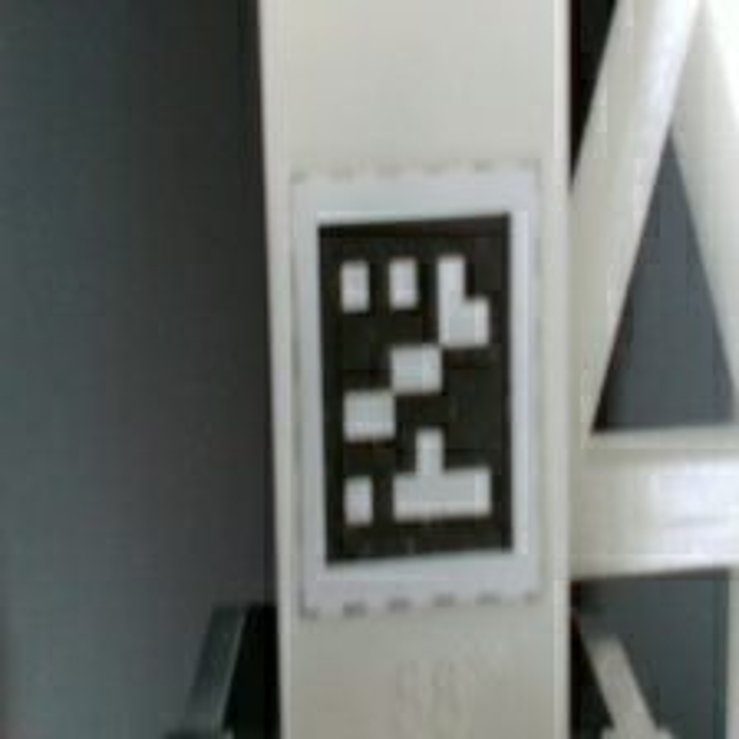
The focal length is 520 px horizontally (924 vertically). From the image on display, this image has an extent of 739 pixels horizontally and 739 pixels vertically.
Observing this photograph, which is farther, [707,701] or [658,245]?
[707,701]

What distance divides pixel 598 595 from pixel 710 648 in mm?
32

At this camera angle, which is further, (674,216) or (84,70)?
(84,70)

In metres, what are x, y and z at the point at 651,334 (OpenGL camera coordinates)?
(0.069, 0.004, -0.131)

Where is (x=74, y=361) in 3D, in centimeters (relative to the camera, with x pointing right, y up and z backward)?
(-8.3, 0.0, -14.4)

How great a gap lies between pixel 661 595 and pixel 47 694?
17.7cm

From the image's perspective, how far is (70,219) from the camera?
139 millimetres

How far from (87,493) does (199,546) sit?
3.3 centimetres

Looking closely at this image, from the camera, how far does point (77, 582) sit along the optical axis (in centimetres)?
15.2

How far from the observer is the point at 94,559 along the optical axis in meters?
0.15

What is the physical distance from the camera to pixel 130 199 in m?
0.14

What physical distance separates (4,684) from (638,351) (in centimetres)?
18.9

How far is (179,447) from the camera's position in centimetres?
14.5

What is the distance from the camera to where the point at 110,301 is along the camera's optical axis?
0.14 m

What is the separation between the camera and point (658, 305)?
0.425 feet

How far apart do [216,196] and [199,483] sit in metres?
0.04

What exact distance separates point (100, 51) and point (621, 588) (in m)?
0.16

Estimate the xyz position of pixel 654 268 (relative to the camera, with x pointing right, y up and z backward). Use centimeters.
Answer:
(6.6, 1.3, -12.3)

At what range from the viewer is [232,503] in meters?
0.15

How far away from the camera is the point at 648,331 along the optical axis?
0.13 meters

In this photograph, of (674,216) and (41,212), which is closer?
(674,216)
